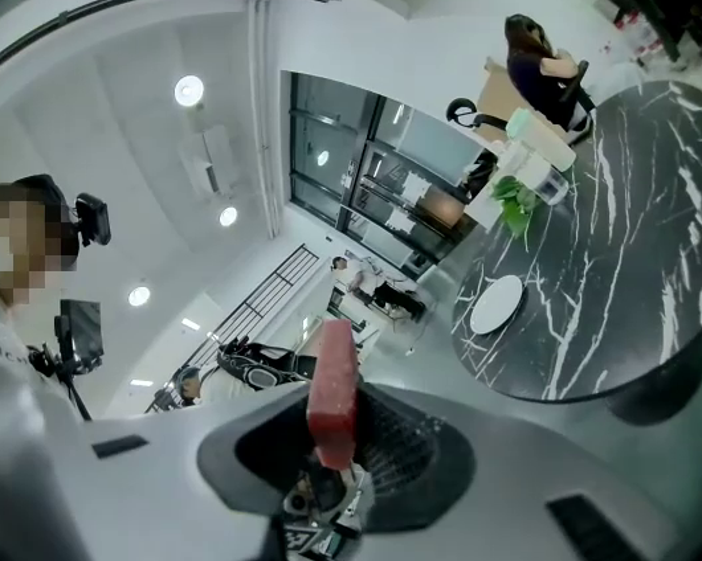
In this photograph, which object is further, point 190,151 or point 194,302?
point 194,302

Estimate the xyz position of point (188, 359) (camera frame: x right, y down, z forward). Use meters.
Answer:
(-4.374, 2.137, 4.236)

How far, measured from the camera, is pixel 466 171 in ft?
8.29

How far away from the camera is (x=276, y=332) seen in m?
4.78

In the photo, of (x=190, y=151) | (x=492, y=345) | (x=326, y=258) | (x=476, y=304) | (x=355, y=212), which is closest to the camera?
(x=492, y=345)

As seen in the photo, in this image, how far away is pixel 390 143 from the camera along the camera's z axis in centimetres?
318.6

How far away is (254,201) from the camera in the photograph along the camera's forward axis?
17.721ft

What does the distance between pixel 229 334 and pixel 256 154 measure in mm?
4606

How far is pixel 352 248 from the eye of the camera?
17.633ft

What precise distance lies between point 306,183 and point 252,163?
1.49 metres

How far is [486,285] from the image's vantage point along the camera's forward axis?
51.5cm

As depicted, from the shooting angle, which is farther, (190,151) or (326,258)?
(326,258)

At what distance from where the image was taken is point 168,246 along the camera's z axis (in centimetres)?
383.3

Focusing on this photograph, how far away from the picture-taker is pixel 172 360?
162.33 inches

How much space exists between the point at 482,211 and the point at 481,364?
9.406ft

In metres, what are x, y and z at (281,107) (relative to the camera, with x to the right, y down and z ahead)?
(-1.360, -3.585, 3.257)

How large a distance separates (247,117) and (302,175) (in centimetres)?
197.9

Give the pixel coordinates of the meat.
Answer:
[334,383]
